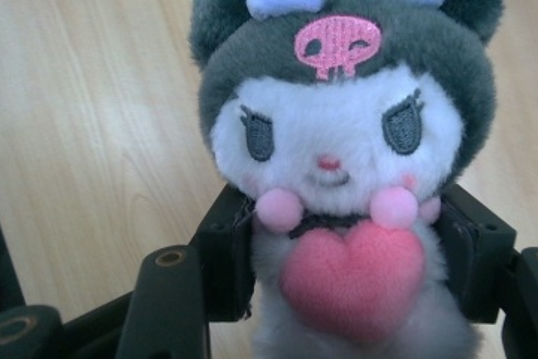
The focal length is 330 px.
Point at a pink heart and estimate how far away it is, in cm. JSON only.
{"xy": [351, 277], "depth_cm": 6.6}
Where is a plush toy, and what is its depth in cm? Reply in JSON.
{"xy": [347, 105], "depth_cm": 6.7}
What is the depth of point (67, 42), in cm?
21.8
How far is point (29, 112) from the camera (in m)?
0.22
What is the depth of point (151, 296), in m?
0.06
